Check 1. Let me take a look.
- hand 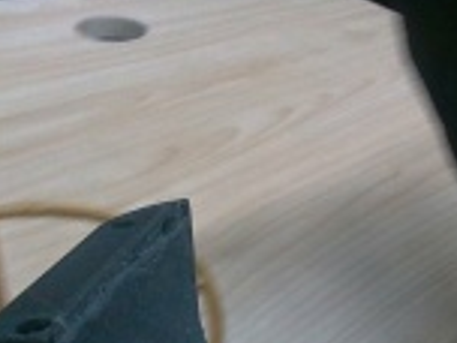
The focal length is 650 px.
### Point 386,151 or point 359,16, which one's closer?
point 386,151

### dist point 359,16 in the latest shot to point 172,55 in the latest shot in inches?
roughly 7.8 inches

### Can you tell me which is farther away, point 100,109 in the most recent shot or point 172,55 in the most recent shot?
point 172,55 in the most recent shot

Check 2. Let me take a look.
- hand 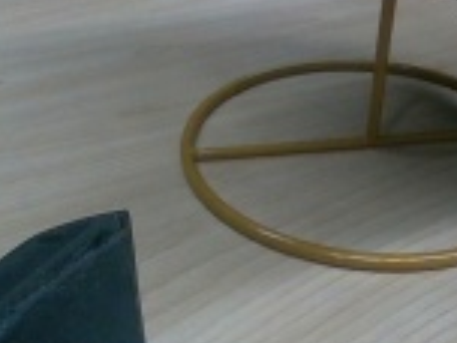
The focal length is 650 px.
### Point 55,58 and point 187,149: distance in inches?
roughly 4.6 inches

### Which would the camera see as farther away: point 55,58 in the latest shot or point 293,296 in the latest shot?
point 55,58 in the latest shot

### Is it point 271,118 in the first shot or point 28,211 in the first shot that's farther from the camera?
point 271,118 in the first shot

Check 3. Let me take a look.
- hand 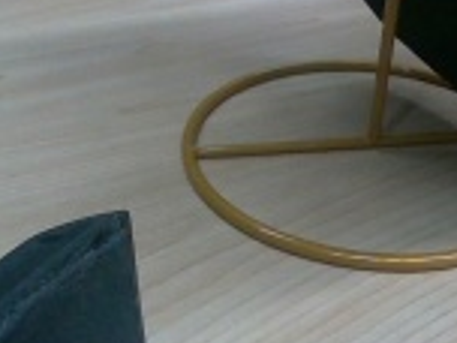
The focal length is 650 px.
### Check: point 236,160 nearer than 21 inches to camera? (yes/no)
yes

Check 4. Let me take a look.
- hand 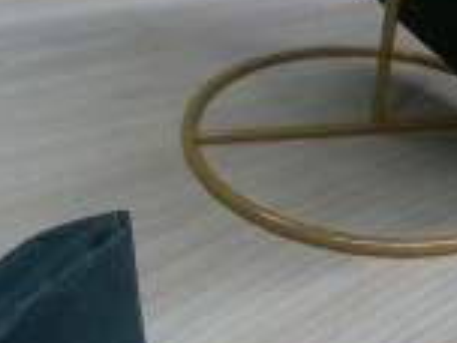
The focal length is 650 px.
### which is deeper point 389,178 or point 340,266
point 389,178

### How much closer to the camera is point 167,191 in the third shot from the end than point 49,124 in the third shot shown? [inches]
1.6 inches

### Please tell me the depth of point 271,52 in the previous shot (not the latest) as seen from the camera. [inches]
roughly 14.3 inches

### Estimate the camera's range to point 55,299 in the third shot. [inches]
roughly 3.0 inches

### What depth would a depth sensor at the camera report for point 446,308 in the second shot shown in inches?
roughly 7.8 inches

